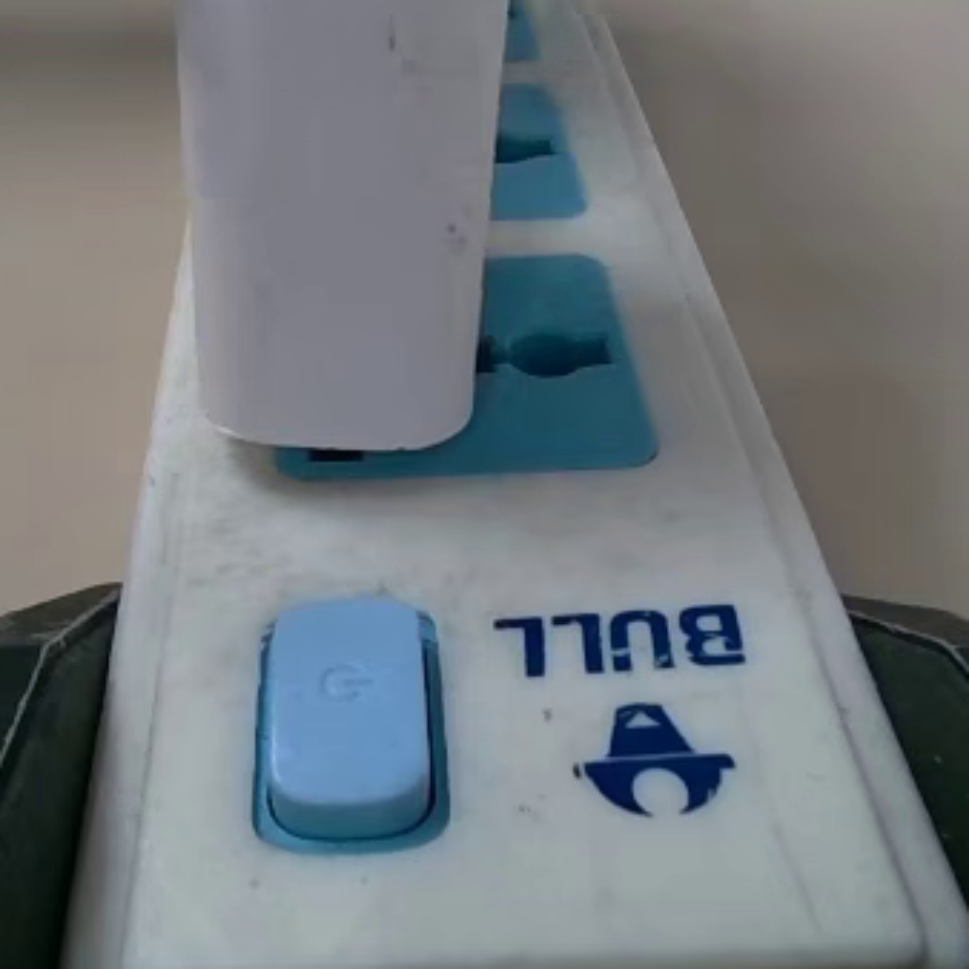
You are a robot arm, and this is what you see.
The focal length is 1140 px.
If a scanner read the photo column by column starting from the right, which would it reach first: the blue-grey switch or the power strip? The power strip.
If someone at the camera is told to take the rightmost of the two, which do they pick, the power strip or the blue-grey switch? The power strip.
